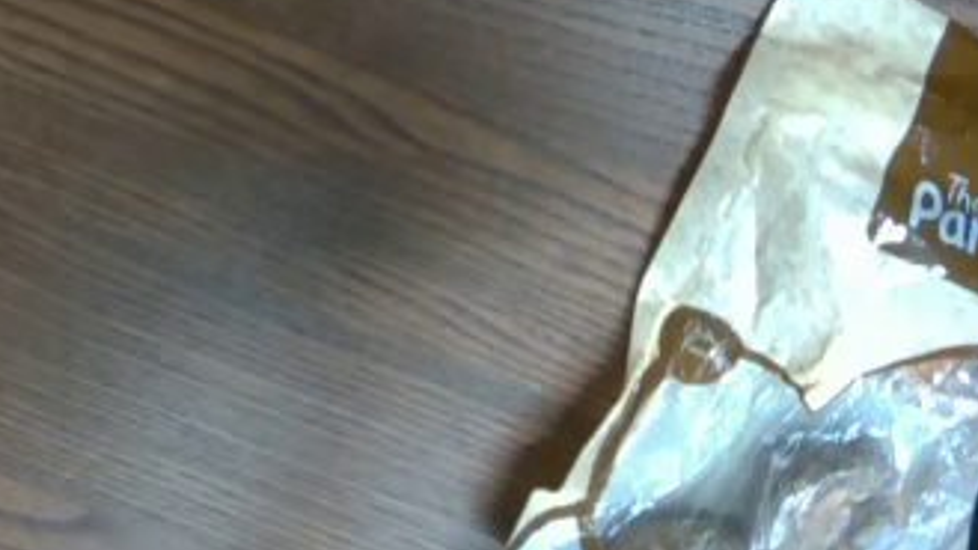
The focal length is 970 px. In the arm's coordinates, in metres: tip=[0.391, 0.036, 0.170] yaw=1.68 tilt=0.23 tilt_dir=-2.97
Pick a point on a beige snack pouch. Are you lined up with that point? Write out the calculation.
Beige snack pouch: pixel (964, 248)
Spot straight below the gripper: (459, 142)
Offset right in the image ≈ 0.129 m
Offset up in the image ≈ -0.020 m
Image right, in the arm's axes = (cos(yaw), sin(yaw)) = (cos(1.68), sin(1.68)) = (-0.109, 0.994)
Image up, in the arm's axes = (-sin(yaw), cos(yaw)) = (-0.994, -0.109)
Move = offset right × image right + offset up × image up = 0.129 × (-0.109, 0.994) + (-0.020) × (-0.994, -0.109) = (0.006, 0.130) m
New position = tip + move = (0.391, 0.036) + (0.006, 0.130) = (0.397, 0.166) m
Length of the move = √(0.006² + 0.130²) = 0.130 m
Lined up (within 0.02 m)? 0.130 ≥ 0.02, so no
